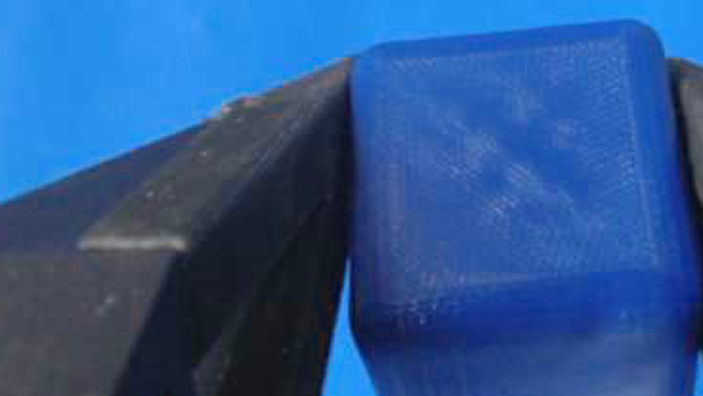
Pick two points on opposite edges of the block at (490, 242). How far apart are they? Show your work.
Actual size ≈ 3.6 cm
Opposite edges: (350, 256), (694, 222)
Size in the image = √((694 − 350)² + (256 − 222)²) = 346 px
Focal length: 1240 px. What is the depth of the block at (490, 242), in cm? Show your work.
Distance = focal length × actual size / size in the image = 1240 × 3.6 / 346 = 12.9 cm
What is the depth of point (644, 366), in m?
0.132
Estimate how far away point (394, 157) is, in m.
0.133
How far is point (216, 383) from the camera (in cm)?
11.7
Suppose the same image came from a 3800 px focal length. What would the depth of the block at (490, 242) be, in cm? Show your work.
Distance = focal length × actual size / size in the image = 3800 × 3.6 / 346 = 39.5 cm
